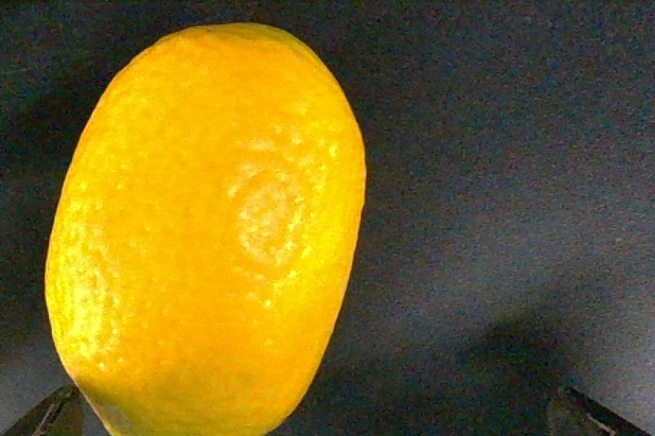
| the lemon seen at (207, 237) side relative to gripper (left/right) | left |
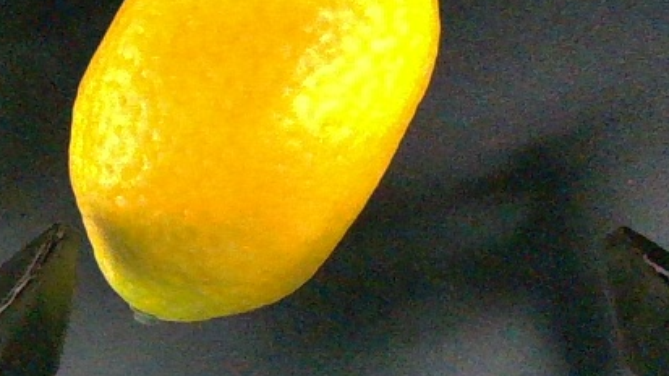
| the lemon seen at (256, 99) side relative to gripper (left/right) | left |
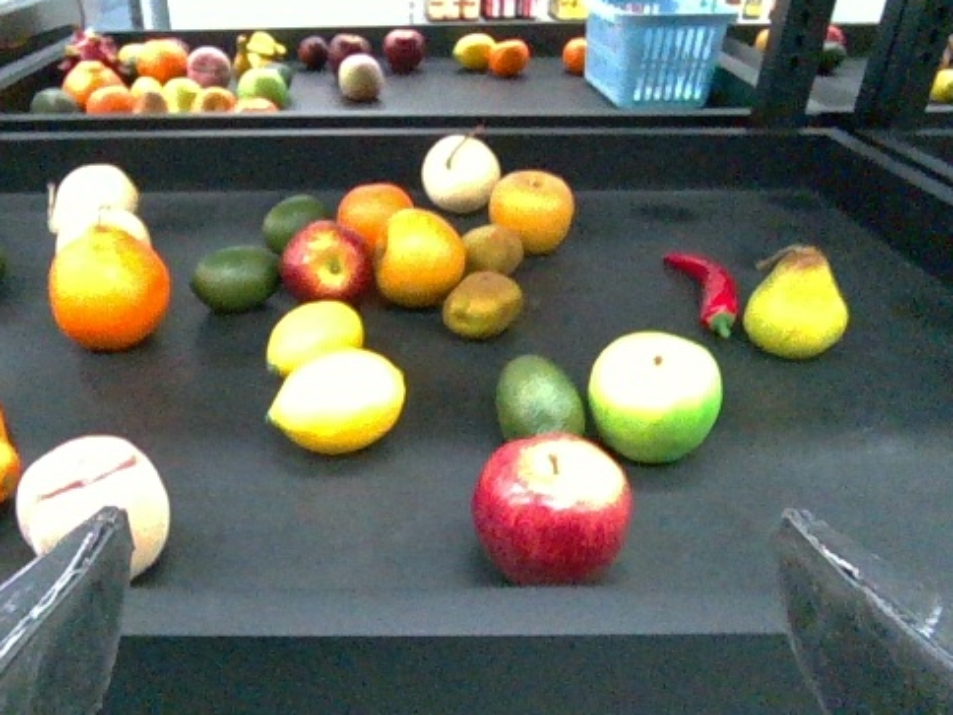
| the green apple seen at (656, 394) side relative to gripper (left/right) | right |
